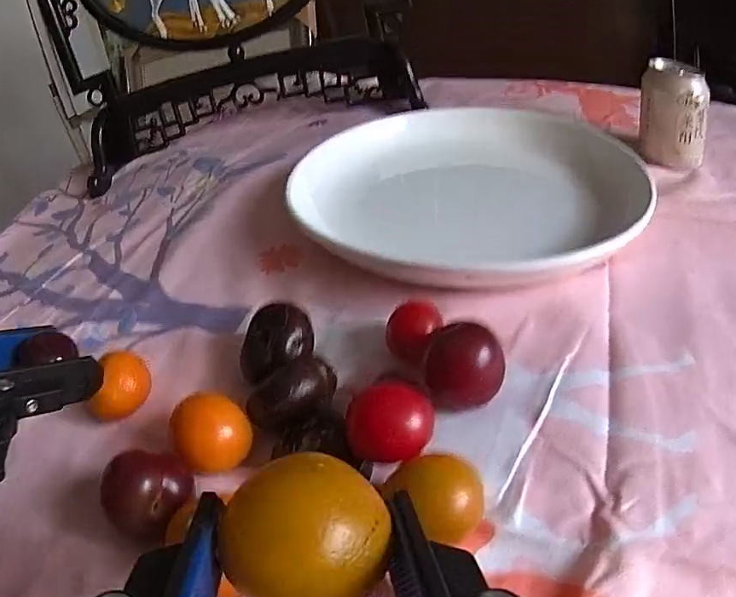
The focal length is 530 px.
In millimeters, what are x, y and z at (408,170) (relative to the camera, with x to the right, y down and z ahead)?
(35, -106, 425)

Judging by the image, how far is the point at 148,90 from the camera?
0.554 metres

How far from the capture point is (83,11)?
1.654 ft

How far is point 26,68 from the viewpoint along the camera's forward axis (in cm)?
117.7

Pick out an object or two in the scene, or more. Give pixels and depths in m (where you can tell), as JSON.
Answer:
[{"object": "orange", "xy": [305, 536], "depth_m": 0.091}, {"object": "white plate", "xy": [474, 261]}]

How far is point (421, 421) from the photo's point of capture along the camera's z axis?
0.603ft

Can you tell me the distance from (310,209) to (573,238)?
0.576 feet

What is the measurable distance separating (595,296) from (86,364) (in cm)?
25.7

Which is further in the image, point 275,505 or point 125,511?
point 125,511

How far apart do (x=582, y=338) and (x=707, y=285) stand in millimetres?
104

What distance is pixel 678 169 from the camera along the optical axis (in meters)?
0.405

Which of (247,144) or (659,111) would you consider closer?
(659,111)

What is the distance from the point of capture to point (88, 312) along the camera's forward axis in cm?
33.9

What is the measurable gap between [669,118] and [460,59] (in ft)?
2.859

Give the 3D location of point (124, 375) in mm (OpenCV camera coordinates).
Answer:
(-122, 37, 242)

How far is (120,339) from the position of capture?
307 mm

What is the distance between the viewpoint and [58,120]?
4.343 ft

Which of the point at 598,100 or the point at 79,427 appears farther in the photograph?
the point at 598,100
